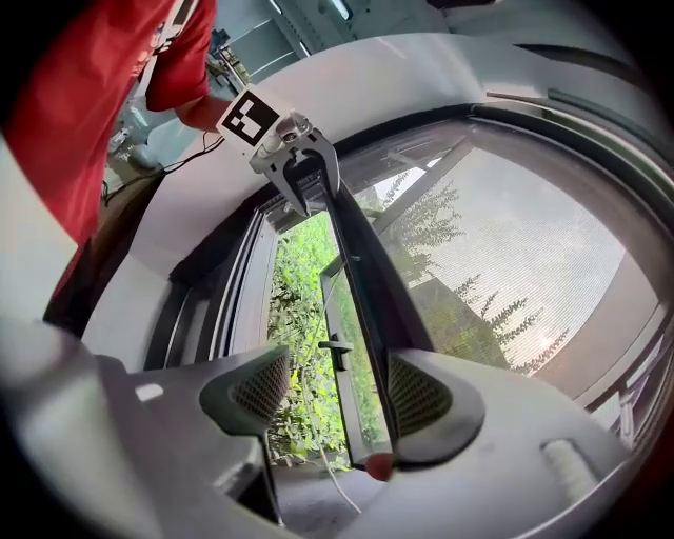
### Is the separation between the bar at (x=363, y=263) and the camera under 30 cm? True or false?
True

### How far apart are the surface at (x=407, y=236) and the surface at (x=395, y=310) in real space, point to point? Reply in plain English.
About 43.0 cm apart.

### Measure the bar at (x=363, y=263) to the surface at (x=379, y=186), straight line. Reply in plain English.
Somewhere around 45.2 cm.

### Let me check the distance from the surface at (x=210, y=347) to the surface at (x=438, y=226). Reply in plain English.
Roughly 55.0 cm in a straight line.

### Give me the range from the camera to the surface at (x=438, y=226). Reply in plain English.
Its depth is about 39.1 cm.

### Kindly provide the distance between the surface at (x=308, y=358) and the surface at (x=414, y=147). Reply in plain English.
Best guess: 76.2 cm.

### So how far away from us is the surface at (x=414, y=147) in this picture? Reply in plain English.
37.0 cm from the camera.

### Please tell me the depth of the surface at (x=210, y=347) as seen from the camera. Reply in plain English.
17.0 cm, roughly.

